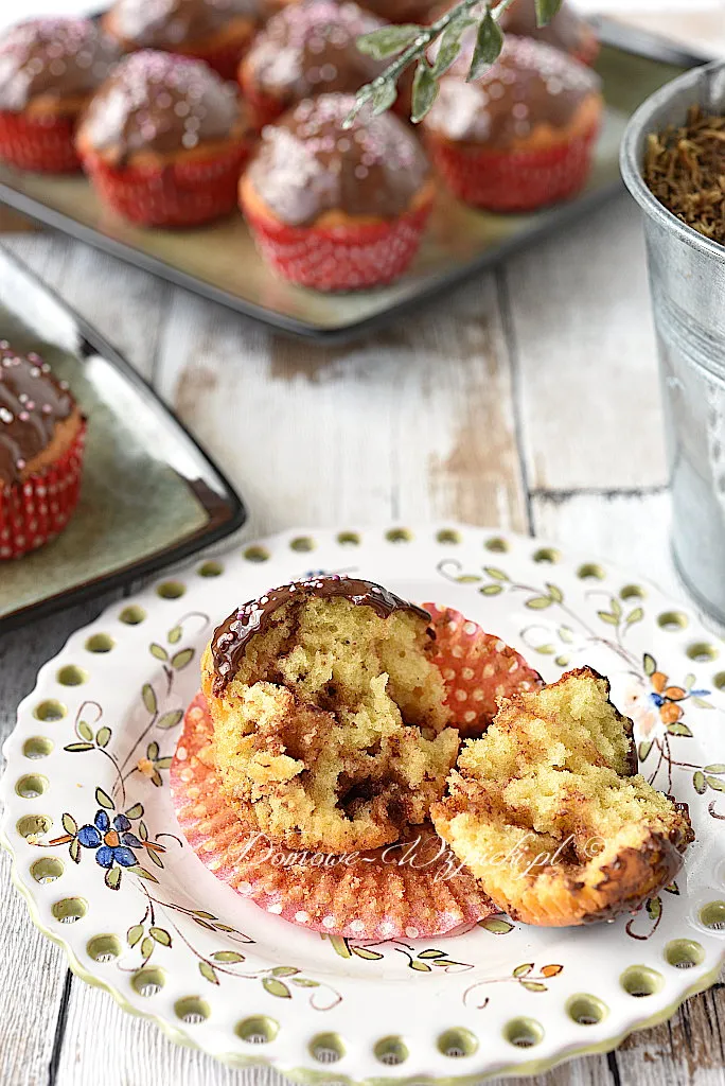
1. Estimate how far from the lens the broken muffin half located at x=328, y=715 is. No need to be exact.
Around 47 centimetres.
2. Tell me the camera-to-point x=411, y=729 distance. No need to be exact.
Around 48 centimetres.
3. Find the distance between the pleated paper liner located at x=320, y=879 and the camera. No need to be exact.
Around 47 centimetres.
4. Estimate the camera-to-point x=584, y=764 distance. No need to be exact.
Around 46 centimetres.
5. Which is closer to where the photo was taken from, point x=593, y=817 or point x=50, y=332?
Point x=593, y=817.
